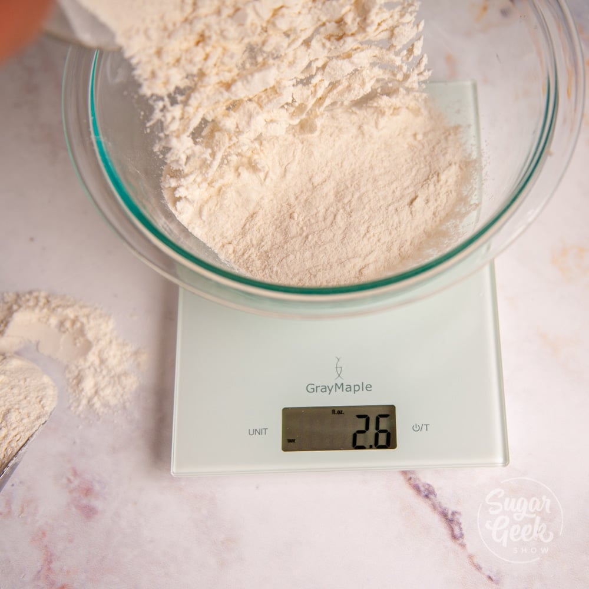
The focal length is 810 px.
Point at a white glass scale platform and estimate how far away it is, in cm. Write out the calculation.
Location: (345, 379)
Edges: (174, 432), (495, 331)
Size in pixels = sqrt((495 - 174)^2 + (432 - 331)^2) = 337 px
Actual size: about 15.9 cm
Distance from the camera = focal length * actual size / size in pixels = 810 * 15.9 / 337 = 38.2 cm
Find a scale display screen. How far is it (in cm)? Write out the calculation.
Location: (338, 427)
Edges: (282, 430), (395, 426)
Size in pixels = sqrt((395 - 282)^2 + (430 - 426)^2) = 113 px
Actual size: about 5.3 cm
Distance from the camera = focal length * actual size / size in pixels = 810 * 5.3 / 113 = 38.0 cm
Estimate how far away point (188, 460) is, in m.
0.381
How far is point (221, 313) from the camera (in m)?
0.394
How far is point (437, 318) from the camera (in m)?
0.388
